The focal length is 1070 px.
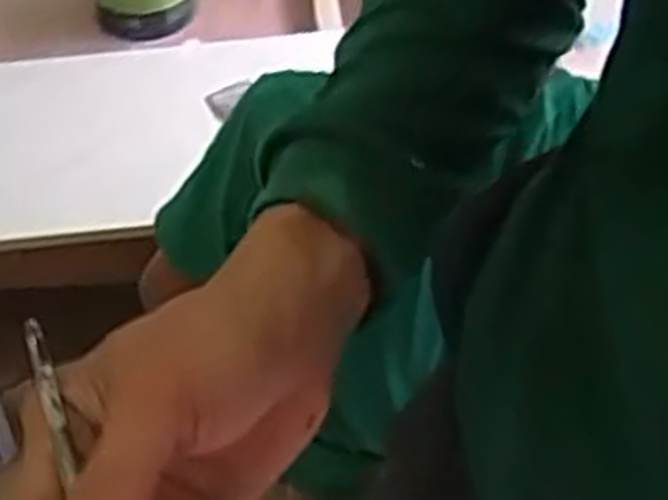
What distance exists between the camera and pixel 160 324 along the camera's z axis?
33.0 cm

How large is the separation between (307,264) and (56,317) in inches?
56.22

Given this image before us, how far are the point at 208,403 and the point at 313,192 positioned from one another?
3.77 inches

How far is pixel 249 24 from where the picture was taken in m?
1.751

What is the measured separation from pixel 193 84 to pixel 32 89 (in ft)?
0.754

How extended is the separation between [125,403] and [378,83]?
0.562 ft

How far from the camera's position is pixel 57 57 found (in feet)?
5.066

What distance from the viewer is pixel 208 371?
31.8 cm

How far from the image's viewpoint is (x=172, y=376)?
0.313 meters

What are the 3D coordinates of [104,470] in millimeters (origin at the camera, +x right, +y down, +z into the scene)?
(-63, 61, 289)

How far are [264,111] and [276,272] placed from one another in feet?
1.887

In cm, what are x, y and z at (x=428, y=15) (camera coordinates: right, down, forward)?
(3.6, -9.1, 42.9)

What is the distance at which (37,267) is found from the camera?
145.1 cm

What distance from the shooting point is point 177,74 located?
60.82 inches

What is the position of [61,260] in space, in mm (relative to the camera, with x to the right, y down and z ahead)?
(-372, 14, 1429)

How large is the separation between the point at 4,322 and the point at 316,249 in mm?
1480

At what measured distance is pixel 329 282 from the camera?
1.189 ft

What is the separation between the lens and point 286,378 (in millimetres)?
335
